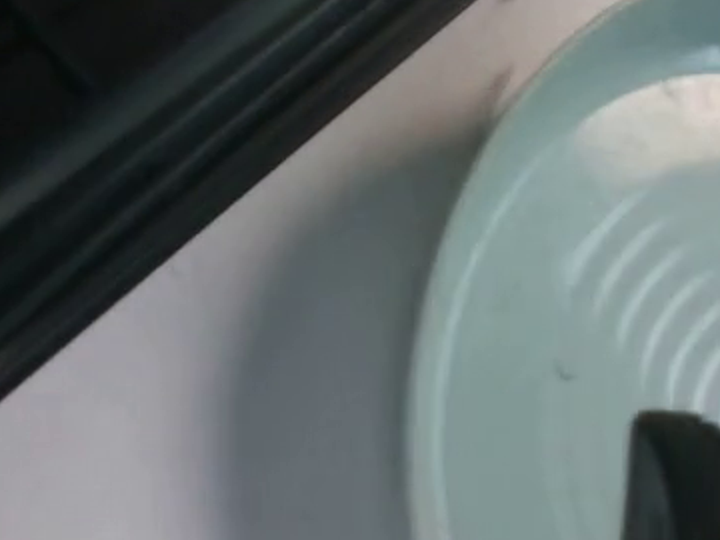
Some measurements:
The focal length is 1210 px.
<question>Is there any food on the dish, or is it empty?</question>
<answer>The part of the dish that's visible has no food on it.</answer>
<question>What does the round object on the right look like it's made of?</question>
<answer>It looks like smooth, shiny plastic or glazed ceramic.</answer>
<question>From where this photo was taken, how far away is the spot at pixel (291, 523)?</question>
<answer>22.3 centimeters.</answer>
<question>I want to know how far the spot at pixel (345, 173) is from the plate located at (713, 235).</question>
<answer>8.4 centimeters.</answer>
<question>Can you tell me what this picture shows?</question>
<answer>A close-up of part of a pale blue-green plate with curved ridges on a whitish surface, with a dark ridged edge running diagonally across the upper left and a black object at the lower right.</answer>
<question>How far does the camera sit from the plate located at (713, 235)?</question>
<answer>26.7 centimeters.</answer>
